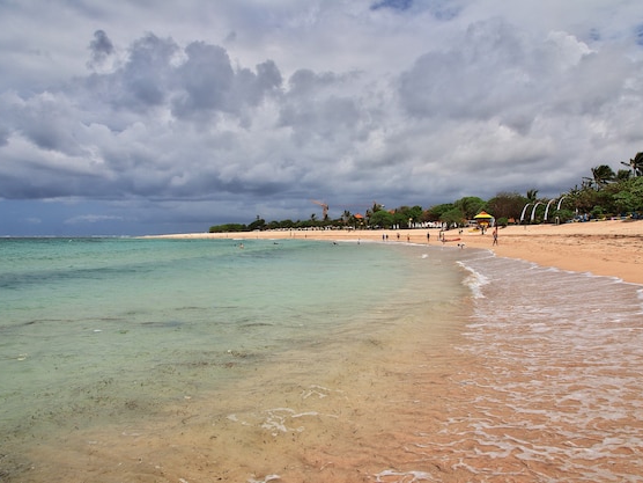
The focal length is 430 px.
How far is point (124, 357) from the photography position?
7582 millimetres

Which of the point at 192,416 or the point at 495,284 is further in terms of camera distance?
the point at 495,284

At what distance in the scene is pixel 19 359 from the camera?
24.7 ft

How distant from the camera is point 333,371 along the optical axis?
6375mm

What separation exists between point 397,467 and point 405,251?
1738 inches

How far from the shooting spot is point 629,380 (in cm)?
515

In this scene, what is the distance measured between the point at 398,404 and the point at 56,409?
4170 mm

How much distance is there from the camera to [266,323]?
33.6 feet

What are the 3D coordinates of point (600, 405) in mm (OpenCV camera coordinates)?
(2991, 1761, 4492)

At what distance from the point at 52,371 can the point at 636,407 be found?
26.1 feet

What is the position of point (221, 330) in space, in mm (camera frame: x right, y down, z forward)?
(-2243, 2010, 9629)

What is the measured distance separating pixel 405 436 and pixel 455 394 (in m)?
1.29

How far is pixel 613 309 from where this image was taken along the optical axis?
962 cm

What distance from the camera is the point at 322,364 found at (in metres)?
6.76

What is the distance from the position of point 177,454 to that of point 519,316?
8241mm

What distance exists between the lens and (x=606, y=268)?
17734 mm

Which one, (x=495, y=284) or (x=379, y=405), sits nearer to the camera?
(x=379, y=405)

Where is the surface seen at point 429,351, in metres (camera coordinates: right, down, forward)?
(1.85, 1.88, 7.23)

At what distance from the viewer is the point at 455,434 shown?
160 inches

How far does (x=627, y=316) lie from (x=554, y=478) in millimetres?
7219

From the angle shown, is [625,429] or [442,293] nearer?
[625,429]

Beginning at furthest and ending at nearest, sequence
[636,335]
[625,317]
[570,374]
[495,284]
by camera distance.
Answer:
[495,284]
[625,317]
[636,335]
[570,374]

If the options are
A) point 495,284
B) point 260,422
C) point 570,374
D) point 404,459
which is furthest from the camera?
point 495,284
